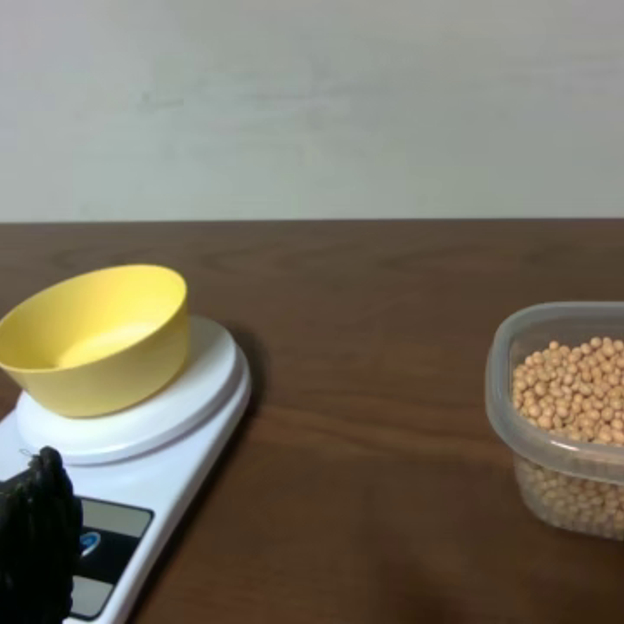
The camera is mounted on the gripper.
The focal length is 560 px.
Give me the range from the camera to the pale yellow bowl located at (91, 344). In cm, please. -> 38
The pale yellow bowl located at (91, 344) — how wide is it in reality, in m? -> 0.10
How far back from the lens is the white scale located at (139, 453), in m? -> 0.31
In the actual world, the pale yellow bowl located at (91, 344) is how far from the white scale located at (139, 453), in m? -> 0.11
